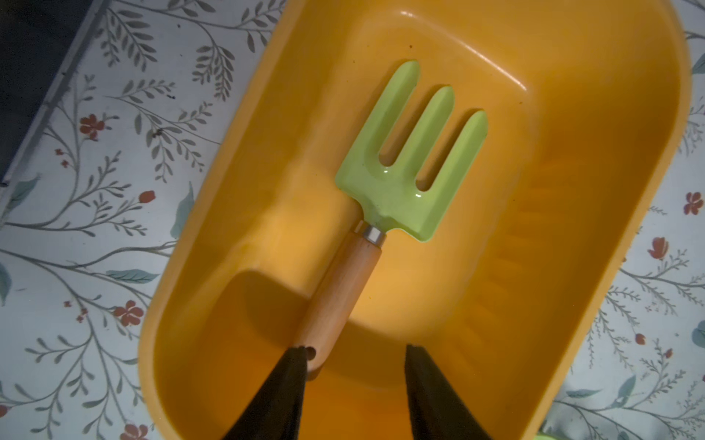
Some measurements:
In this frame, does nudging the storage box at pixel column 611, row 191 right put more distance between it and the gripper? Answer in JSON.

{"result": true}

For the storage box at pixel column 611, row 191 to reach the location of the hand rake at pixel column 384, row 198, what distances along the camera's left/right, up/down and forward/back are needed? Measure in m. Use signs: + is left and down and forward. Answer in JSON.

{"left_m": 0.103, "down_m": 0.000, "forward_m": 0.035}

